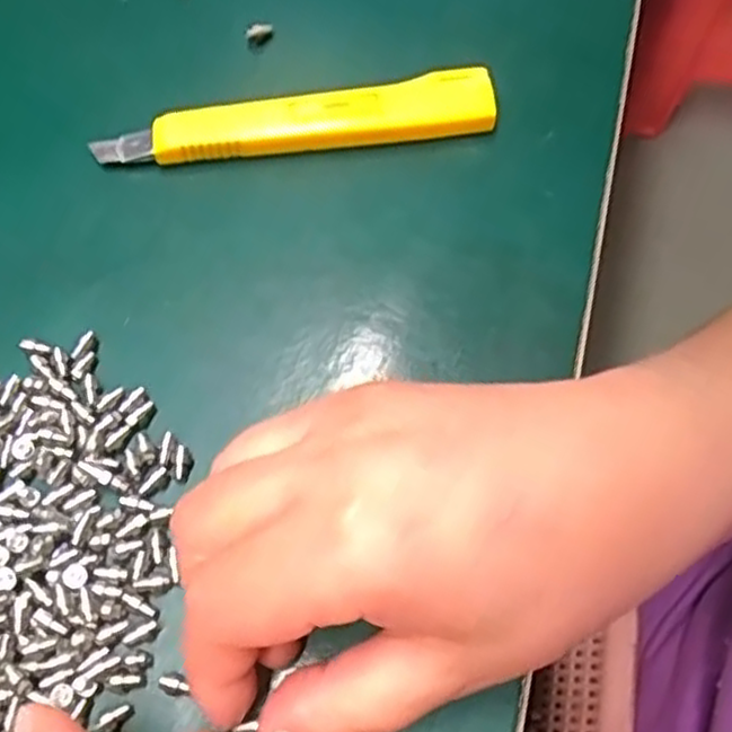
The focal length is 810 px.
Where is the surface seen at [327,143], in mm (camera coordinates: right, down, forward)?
(-13, -73, 273)

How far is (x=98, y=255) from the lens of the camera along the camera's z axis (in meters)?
0.267

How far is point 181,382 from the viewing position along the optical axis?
0.249 m

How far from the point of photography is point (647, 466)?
0.181 m

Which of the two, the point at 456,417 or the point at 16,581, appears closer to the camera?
the point at 456,417

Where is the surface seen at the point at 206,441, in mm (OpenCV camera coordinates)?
(-48, 23, 241)

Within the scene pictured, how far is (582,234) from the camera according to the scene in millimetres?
267

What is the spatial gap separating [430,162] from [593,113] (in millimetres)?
60

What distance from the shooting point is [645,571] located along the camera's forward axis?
177 mm

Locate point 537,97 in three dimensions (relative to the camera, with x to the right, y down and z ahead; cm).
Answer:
(5.9, -9.3, 29.2)

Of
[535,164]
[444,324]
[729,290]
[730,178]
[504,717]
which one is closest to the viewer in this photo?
[504,717]

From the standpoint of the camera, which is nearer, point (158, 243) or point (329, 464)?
point (329, 464)

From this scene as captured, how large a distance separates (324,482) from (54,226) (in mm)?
155

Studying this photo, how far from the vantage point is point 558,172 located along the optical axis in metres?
0.278

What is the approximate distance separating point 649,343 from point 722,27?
1.763 feet

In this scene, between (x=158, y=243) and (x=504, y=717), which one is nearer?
(x=504, y=717)

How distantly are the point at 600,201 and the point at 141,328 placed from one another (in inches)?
6.06

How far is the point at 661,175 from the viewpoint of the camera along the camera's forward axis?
1.284 m

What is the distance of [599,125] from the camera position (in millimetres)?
286

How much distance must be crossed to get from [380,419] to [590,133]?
15.3 cm

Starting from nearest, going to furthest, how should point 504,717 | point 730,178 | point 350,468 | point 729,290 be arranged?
1. point 350,468
2. point 504,717
3. point 730,178
4. point 729,290

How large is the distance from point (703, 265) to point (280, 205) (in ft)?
4.157

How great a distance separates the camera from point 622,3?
0.307 m
